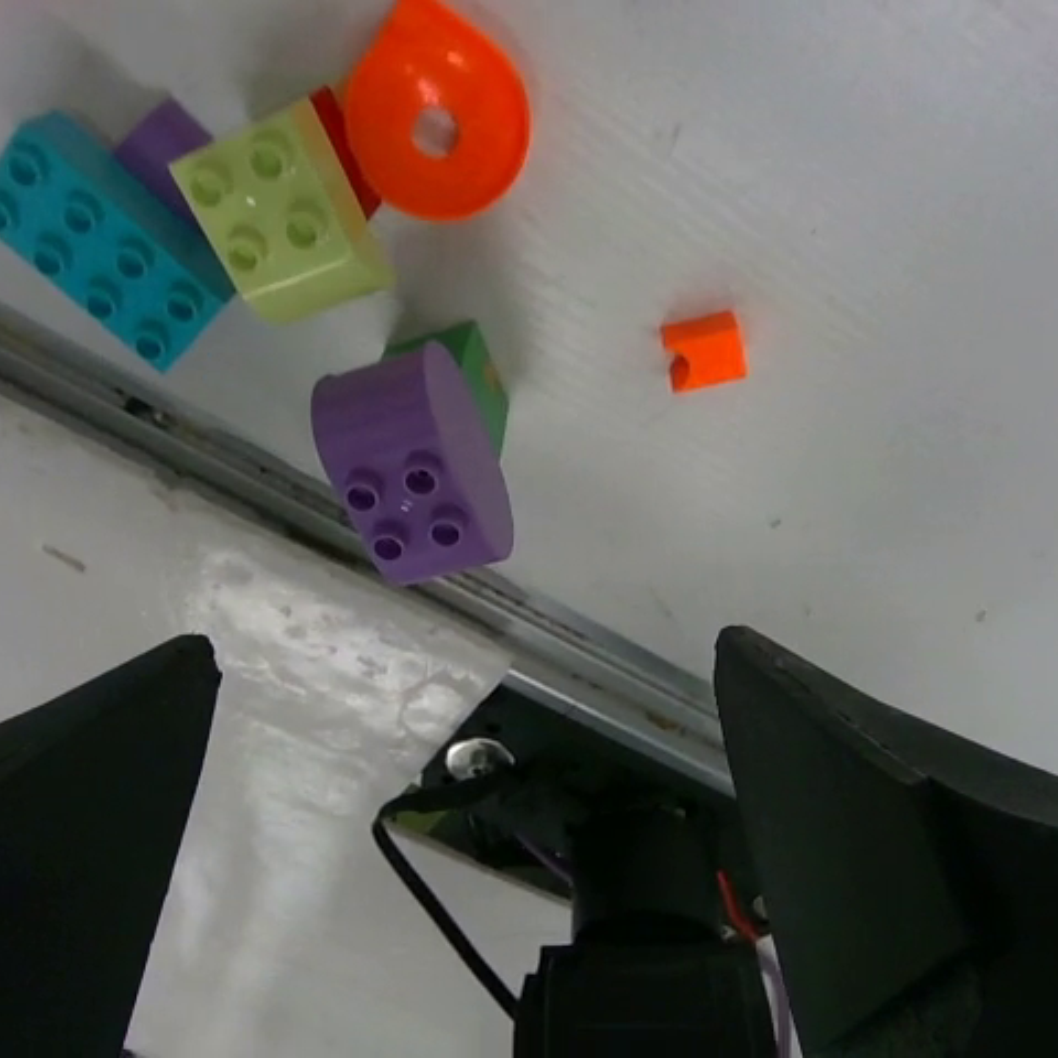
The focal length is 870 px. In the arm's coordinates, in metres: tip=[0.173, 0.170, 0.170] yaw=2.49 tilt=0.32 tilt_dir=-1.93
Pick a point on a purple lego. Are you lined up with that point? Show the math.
Purple lego: pixel (408, 457)
Where the gripper would land: (522, 342)
Gap right in the image ≈ -0.022 m
Gap up in the image ≈ -0.001 m
Image right, in the arm's axes = (cos(yaw), sin(yaw)) = (cos(2.49), sin(2.49)) = (-0.795, 0.606)
Image up, in the arm's axes = (-sin(yaw), cos(yaw)) = (-0.606, -0.795)
Move = gap right × image right + gap up × image up = -0.022 × (-0.795, 0.606) + (-0.001) × (-0.606, -0.795) = (0.018, -0.013) m
Goal = tip + move = (0.173, 0.170) + (0.018, -0.013) = (0.191, 0.157) m
Length of the move = √(0.018² + (-0.013)²) = 0.022 m
Lined up (within 0.02 m)? 0.022 ≥ 0.02, so no
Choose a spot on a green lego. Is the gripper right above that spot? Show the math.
Green lego: pixel (272, 197)
Where the gripper would land: (522, 342)
Gap right in the image ≈ -0.052 m
Gap up in the image ≈ 0.056 m
Image right, in the arm's axes = (cos(yaw), sin(yaw)) = (cos(2.49), sin(2.49)) = (-0.795, 0.606)
Image up, in the arm's axes = (-sin(yaw), cos(yaw)) = (-0.606, -0.795)
Move = gap right × image right + gap up × image up = -0.052 × (-0.795, 0.606) + 0.056 × (-0.606, -0.795) = (0.007, -0.076) m
Goal = tip + move = (0.173, 0.170) + (0.007, -0.076) = (0.180, 0.094) m
Length of the move = √(0.007² + (-0.076)²) = 0.076 m
Lined up (within 0.02 m)? 0.076 ≥ 0.02, so no
